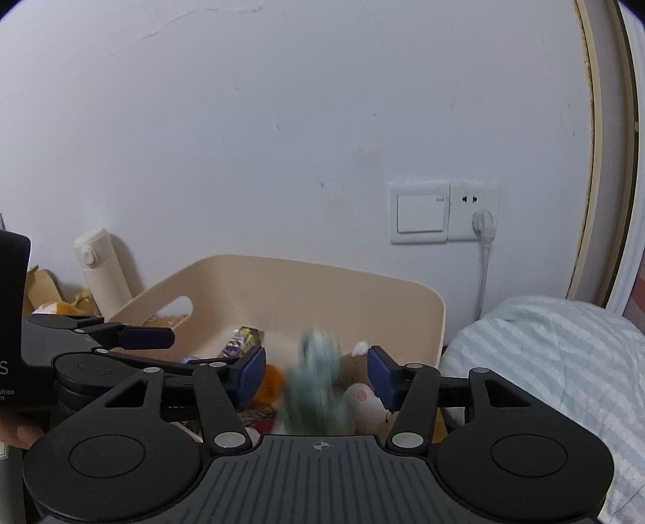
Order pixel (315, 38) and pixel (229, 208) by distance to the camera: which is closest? pixel (315, 38)
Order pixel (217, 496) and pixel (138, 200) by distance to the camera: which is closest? pixel (217, 496)
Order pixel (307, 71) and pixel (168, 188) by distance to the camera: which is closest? pixel (307, 71)
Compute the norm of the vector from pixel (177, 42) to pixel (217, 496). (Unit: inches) 18.7
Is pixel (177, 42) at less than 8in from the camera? nope
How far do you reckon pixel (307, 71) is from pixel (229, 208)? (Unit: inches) 8.6
